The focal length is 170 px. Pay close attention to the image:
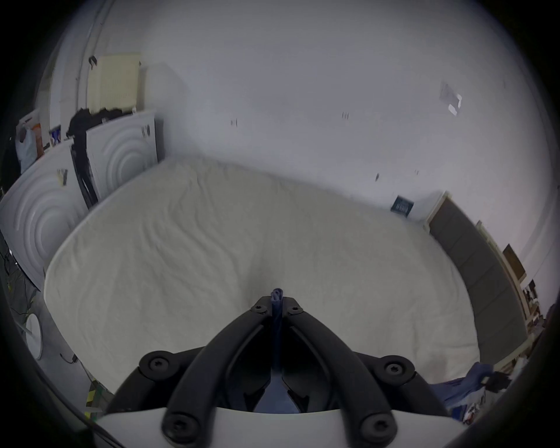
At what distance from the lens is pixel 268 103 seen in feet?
2.67

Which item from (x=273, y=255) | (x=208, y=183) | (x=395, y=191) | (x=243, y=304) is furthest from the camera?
(x=395, y=191)

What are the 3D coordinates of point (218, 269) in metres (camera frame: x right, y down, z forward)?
(-0.168, 0.123, 0.424)

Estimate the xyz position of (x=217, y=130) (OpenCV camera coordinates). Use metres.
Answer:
(-0.417, -0.631, 0.948)

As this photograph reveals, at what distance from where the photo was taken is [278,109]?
0.83 m

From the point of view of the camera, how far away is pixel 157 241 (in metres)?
0.43

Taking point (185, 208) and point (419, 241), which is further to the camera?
point (419, 241)

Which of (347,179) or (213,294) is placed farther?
(347,179)

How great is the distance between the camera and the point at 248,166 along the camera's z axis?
3.516 feet

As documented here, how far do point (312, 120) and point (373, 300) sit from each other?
0.94 metres

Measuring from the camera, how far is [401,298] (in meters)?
0.46

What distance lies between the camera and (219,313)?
0.34 meters

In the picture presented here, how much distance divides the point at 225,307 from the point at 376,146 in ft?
3.65

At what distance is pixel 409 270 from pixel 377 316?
332 millimetres

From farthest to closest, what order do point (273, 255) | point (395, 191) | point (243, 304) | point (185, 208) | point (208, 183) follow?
point (395, 191), point (208, 183), point (185, 208), point (273, 255), point (243, 304)

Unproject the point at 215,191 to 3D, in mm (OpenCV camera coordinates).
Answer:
(-295, -152, 714)

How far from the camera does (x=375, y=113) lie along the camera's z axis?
28.46 inches

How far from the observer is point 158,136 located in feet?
3.29

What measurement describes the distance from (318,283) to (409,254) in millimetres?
564

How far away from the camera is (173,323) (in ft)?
0.94

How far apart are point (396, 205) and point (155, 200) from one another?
1.47 metres

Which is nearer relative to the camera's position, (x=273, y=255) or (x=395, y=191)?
(x=273, y=255)

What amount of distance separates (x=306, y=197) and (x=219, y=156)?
684 millimetres
